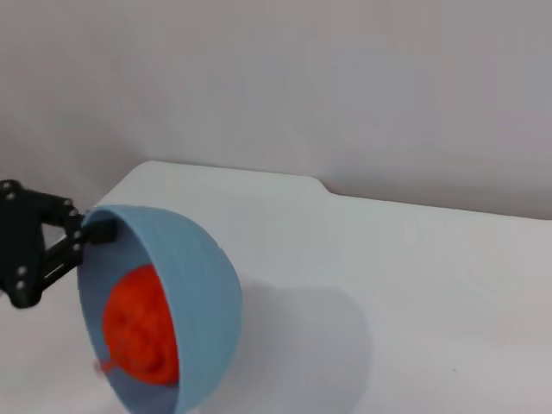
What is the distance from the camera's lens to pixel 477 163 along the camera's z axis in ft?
1.477

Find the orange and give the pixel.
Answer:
(138,328)

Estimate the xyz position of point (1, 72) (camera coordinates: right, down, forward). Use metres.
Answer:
(-0.435, -0.212, 0.818)

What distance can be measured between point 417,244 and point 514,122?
4.89 inches

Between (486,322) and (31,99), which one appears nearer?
(486,322)

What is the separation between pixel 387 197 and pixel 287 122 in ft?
0.428

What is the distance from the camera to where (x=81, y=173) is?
38.54 inches

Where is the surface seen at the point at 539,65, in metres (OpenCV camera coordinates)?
(0.175, -0.097, 0.358)

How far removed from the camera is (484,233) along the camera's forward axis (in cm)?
42.8

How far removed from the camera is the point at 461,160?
457mm

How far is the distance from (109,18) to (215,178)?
229mm

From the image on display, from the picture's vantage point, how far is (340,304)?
438 millimetres

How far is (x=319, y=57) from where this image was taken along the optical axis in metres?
0.454

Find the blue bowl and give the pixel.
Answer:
(197,275)

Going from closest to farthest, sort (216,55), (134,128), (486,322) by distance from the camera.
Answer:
(486,322)
(216,55)
(134,128)

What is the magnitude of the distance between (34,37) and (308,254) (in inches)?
18.81

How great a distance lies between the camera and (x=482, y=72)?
0.384 m

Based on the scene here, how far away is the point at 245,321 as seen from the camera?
0.473 meters

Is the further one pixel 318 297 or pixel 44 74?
pixel 44 74
